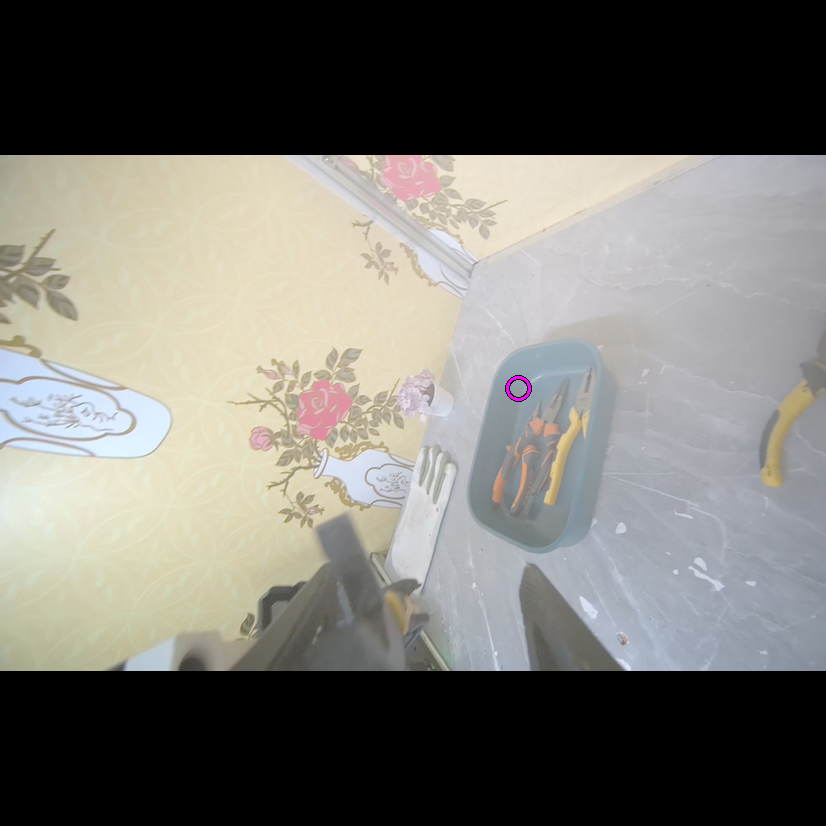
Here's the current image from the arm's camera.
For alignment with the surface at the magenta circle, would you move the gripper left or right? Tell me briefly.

Confirmed: right.

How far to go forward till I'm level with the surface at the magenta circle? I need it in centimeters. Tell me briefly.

36.9 cm in the pointing direction.

